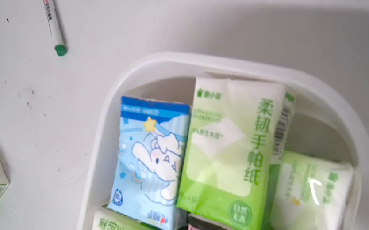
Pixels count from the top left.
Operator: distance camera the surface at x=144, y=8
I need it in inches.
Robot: It's about 10.7 in away.
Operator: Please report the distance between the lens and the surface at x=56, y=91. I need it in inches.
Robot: I'd estimate 12.8 in.
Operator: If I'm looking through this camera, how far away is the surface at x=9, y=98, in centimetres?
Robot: It's about 37.1 cm away.
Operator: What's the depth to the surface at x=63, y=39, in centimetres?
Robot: Depth: 32.6 cm.
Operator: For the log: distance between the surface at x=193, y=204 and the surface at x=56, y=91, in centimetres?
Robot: The distance is about 23.0 cm.
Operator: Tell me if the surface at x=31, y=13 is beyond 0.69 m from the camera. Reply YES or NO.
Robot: NO
